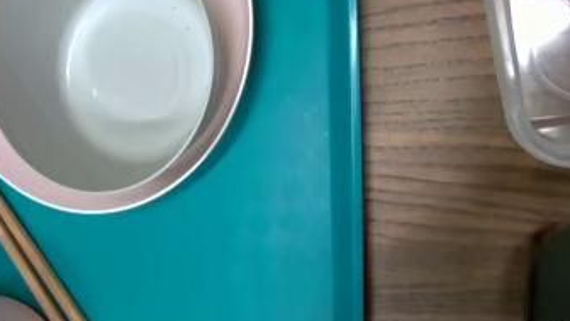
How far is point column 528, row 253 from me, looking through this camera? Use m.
0.258 m
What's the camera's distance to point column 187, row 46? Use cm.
28.5 cm
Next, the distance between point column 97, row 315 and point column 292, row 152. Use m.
0.153 m
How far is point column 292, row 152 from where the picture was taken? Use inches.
11.1 in
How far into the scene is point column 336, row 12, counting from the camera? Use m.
0.272 m
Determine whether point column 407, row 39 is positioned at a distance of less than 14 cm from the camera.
no
